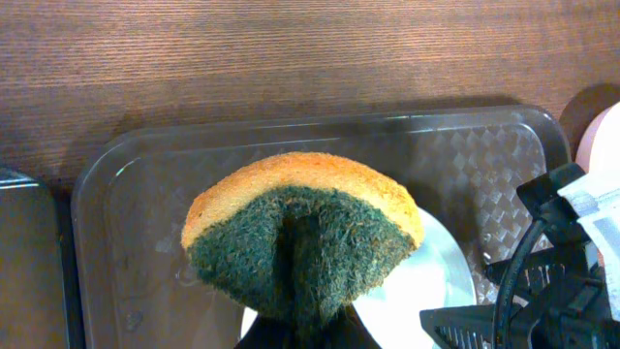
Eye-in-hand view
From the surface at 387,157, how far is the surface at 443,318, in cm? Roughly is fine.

13 centimetres

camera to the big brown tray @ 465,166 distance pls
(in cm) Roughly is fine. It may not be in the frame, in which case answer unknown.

29 centimetres

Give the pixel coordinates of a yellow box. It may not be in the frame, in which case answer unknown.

unknown

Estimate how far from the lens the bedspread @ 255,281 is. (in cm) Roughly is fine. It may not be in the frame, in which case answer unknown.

unknown

